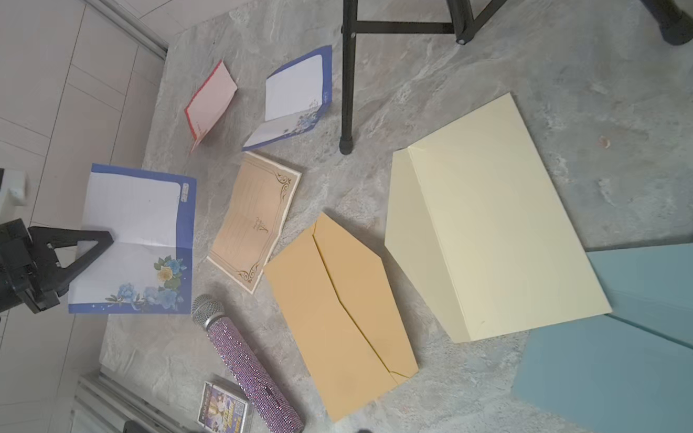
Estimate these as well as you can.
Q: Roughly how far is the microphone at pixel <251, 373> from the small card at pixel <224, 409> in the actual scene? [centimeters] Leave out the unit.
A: 8.2
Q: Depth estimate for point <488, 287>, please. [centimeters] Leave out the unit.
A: 39.3
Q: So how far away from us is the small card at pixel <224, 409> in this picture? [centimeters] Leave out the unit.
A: 46.8
